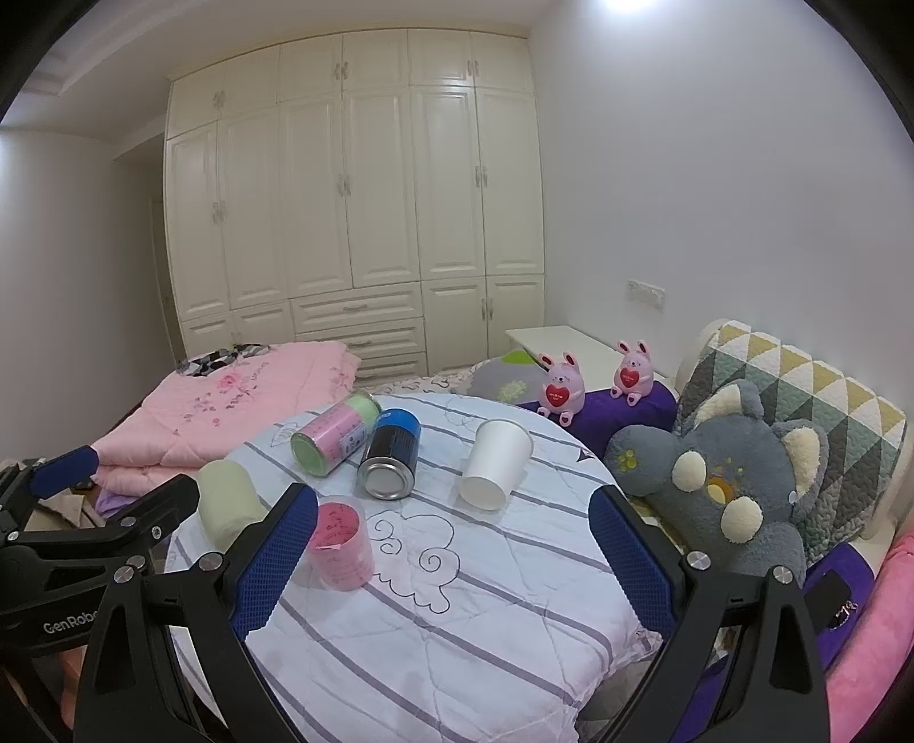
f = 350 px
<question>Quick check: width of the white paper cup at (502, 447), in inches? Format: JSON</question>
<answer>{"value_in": 2.4}</answer>
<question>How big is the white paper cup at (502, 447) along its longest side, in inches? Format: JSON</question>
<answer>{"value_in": 4.1}</answer>
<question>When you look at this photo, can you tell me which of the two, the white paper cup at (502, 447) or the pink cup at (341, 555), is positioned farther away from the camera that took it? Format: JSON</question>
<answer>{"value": "white paper cup"}</answer>
